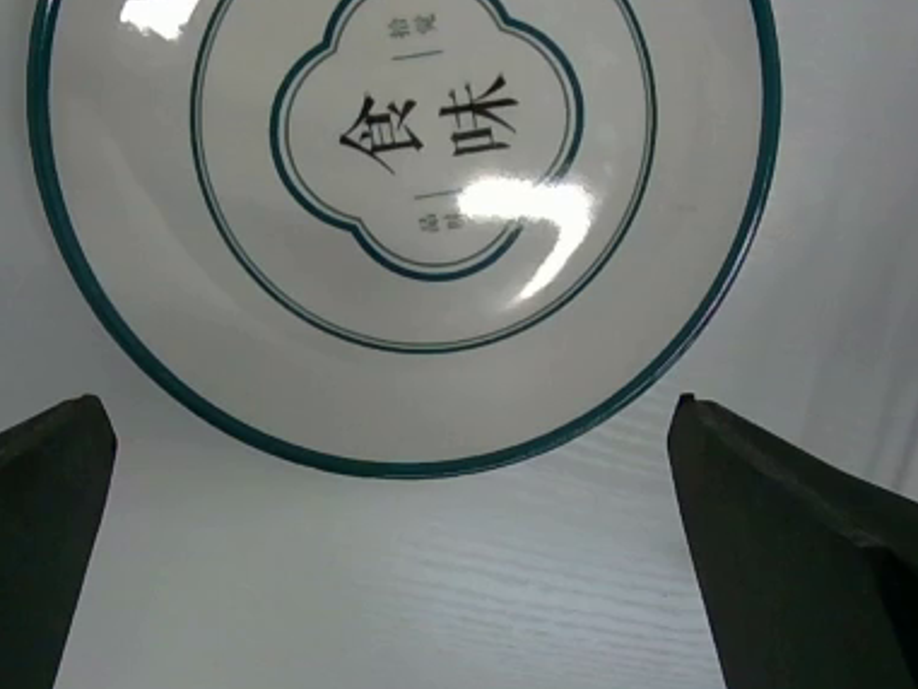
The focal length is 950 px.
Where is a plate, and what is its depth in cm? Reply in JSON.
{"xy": [405, 49], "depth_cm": 23.2}
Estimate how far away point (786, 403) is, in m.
0.266
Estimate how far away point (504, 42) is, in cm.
23.5
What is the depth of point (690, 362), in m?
0.260
